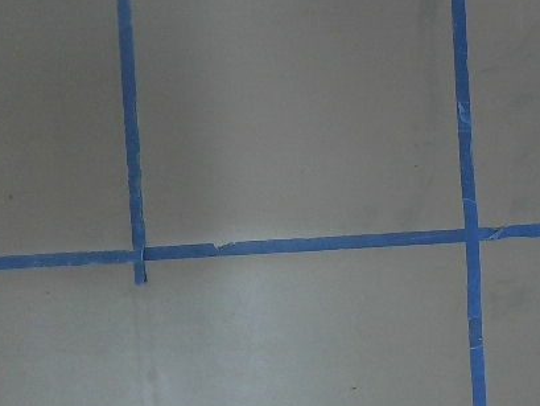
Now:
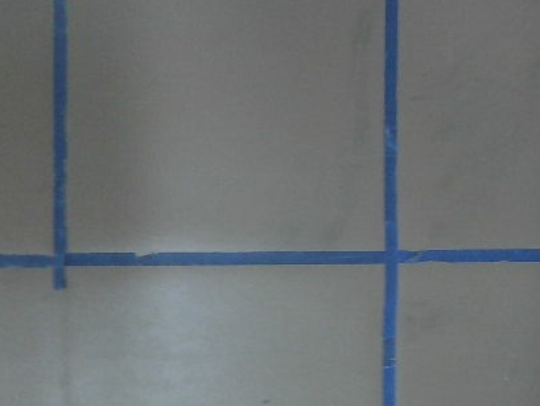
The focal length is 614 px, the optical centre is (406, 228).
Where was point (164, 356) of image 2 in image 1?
[248, 346]
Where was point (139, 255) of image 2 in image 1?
[217, 246]
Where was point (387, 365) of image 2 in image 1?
[473, 345]
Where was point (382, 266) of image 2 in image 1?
[462, 244]
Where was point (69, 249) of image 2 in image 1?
[147, 243]
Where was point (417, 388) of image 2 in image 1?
[505, 367]
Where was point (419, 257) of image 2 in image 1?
[500, 233]
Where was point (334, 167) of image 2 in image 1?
[409, 146]
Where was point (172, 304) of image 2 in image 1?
[253, 294]
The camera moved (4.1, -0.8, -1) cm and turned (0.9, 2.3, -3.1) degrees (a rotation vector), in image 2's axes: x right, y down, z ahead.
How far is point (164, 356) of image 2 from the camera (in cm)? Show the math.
Same point in image 1: (248, 346)
Lens distortion: small
Corrected for the turn = (248, 346) rotated by (-0.9, -2.3, 3.1) degrees = (214, 348)
Shift in x = 214 − 164 = 50 px
Pixels from centre = 214 − 406 = -192 px
Depth = (focal length × move right − pixels from centre × move ahead) / shift = (614 × 4.1 − (-192) × (-1)) / 50 = (2517.4 − 192) / 50 = 2325.4 / 50 = 46.5 cm
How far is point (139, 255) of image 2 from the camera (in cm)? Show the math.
Same point in image 1: (217, 246)
Lens distortion: small
Corrected for the turn = (217, 246) rotated by (-0.9, -2.3, 3.1) degrees = (189, 245)
Shift in x = 189 − 139 = 50 px
Pixels from centre = 189 − 406 = -217 px
Depth = (focal length × move right − pixels from centre × move ahead) / shift = (614 × 4.1 − (-217) × (-1)) / 50 = (2517.4 − 217) / 50 = 2300.4 / 50 = 46.0 cm
